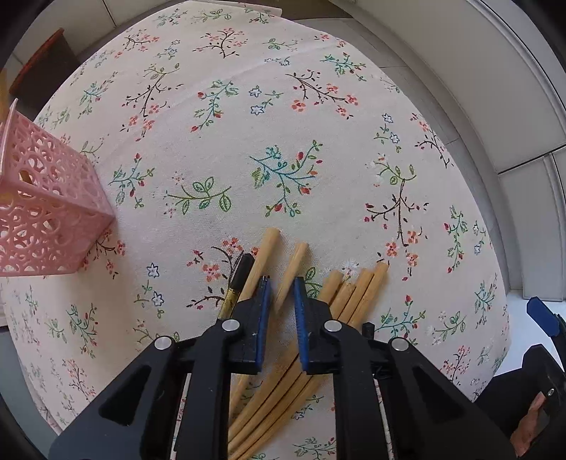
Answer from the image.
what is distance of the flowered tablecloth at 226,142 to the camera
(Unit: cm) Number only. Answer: 13.0
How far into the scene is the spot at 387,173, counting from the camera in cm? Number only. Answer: 13.6
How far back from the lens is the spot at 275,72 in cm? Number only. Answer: 14.1
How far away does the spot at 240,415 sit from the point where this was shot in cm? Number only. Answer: 10.7
